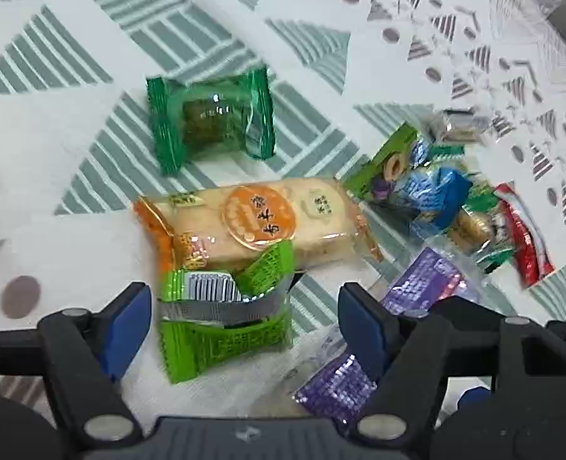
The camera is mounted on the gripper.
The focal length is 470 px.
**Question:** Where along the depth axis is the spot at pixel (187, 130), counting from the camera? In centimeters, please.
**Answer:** roughly 20.5 cm

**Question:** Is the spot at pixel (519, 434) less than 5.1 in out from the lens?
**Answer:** yes

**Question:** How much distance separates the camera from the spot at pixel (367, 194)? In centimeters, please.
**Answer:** roughly 24.5 cm

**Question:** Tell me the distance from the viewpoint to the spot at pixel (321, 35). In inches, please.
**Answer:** roughly 12.0 in

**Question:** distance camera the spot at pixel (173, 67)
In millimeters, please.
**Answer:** roughly 242 mm

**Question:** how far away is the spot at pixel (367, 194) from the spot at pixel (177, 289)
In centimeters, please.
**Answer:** roughly 12.3 cm

